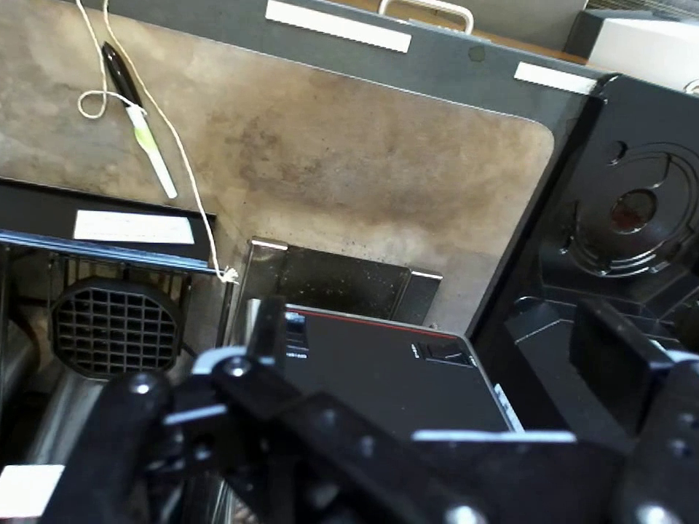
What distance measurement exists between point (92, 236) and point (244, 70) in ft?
0.625

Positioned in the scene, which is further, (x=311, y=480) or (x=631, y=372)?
(x=631, y=372)

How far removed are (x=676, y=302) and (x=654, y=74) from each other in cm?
68.4

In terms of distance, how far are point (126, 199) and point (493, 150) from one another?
358 millimetres

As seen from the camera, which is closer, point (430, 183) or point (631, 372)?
point (631, 372)

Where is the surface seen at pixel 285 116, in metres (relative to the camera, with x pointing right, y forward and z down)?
(-0.059, 0.485, -0.133)

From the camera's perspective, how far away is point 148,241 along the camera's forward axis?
449 millimetres

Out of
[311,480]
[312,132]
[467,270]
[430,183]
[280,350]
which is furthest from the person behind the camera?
[467,270]

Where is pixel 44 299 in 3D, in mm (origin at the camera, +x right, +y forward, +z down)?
(-318, 548, 39)

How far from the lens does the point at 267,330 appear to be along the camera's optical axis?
5.28 inches

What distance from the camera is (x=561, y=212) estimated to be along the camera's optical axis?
0.571 metres

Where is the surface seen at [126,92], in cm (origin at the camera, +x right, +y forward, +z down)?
(-19.2, 45.4, -14.6)

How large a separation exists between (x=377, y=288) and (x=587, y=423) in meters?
0.241

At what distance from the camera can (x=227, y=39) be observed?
0.448 m

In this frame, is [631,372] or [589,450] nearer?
[589,450]

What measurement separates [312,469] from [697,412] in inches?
2.70

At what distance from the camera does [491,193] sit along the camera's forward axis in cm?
55.4

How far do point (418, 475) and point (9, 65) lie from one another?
19.69 inches

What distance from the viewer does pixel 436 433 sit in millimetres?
362

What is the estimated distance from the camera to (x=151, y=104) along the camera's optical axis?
464 millimetres

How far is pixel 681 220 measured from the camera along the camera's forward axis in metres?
0.598

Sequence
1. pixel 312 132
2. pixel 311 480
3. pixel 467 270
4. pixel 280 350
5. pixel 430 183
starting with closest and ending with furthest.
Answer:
pixel 311 480 → pixel 280 350 → pixel 312 132 → pixel 430 183 → pixel 467 270

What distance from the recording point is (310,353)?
398mm
